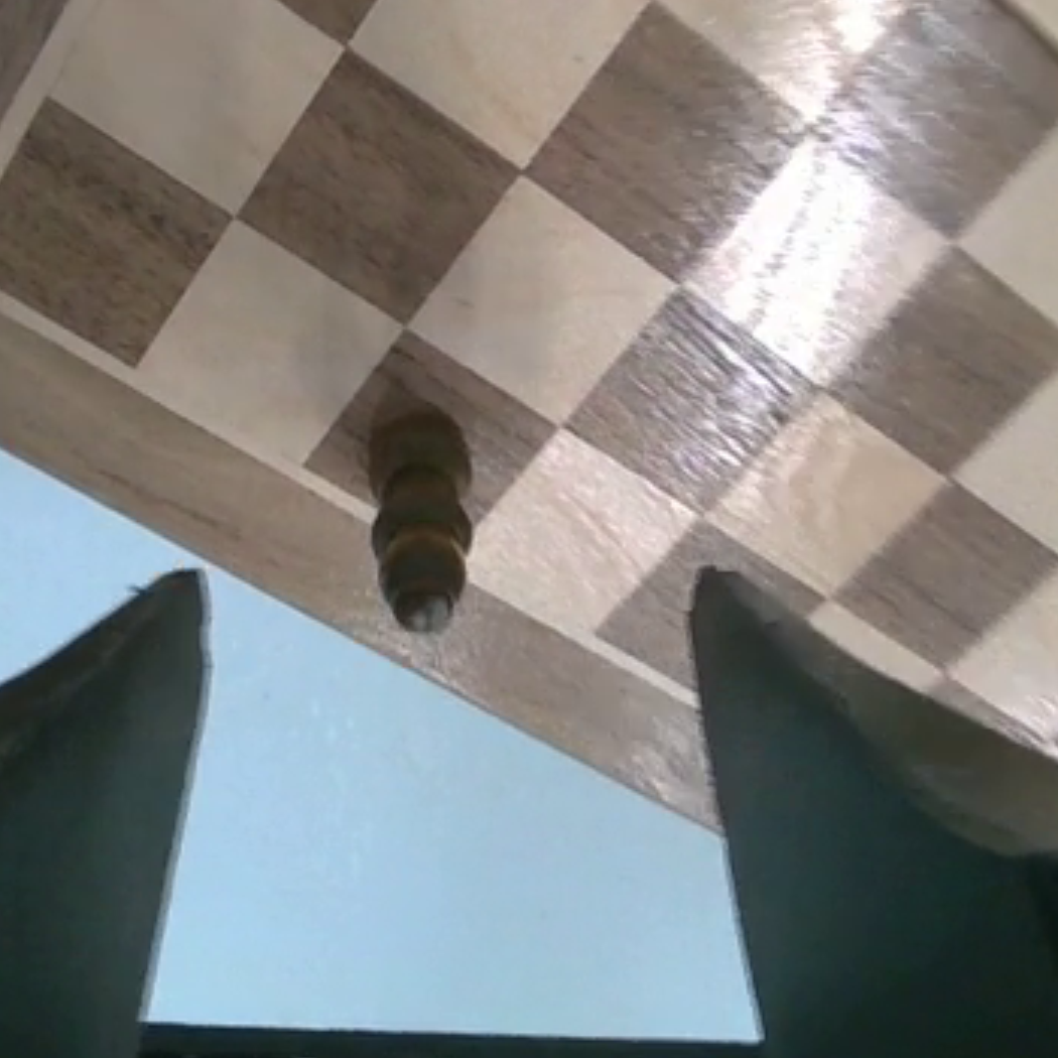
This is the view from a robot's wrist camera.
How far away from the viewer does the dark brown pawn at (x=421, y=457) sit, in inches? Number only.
7.1
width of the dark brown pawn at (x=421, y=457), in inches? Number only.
0.5
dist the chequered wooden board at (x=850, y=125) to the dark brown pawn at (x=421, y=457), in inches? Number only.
3.1
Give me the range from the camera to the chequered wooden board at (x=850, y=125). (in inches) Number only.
6.7
